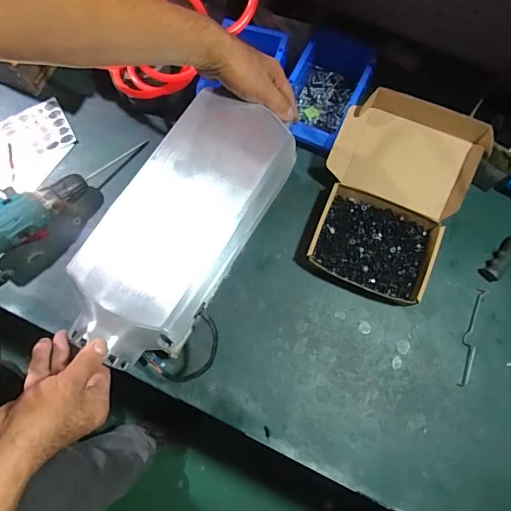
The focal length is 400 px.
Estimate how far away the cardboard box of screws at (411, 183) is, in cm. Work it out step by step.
Opposite edges: (431, 103), (349, 285)
True size ≈ 30.3 cm
Size in pixels = √((431 - 349)² + (285 - 103)²) = 200 px
Distance from the camera = focal length · true size / size in pixels = 400 · 30.3 / 200 = 60.6 cm
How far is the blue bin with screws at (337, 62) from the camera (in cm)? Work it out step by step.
Opposite edges: (354, 38), (298, 142)
True size ≈ 19.9 cm
Size in pixels = √((354 - 298)² + (142 - 38)²) = 118 px
Distance from the camera = focal length · true size / size in pixels = 400 · 19.9 / 118 = 67.5 cm
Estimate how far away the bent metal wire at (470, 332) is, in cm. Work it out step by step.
Opposite edges: (479, 289), (460, 387)
True size ≈ 15.1 cm
Size in pixels = √((479 - 460)² + (387 - 289)²) = 100 px
Distance from the camera = focal length · true size / size in pixels = 400 · 15.1 / 100 = 60.4 cm
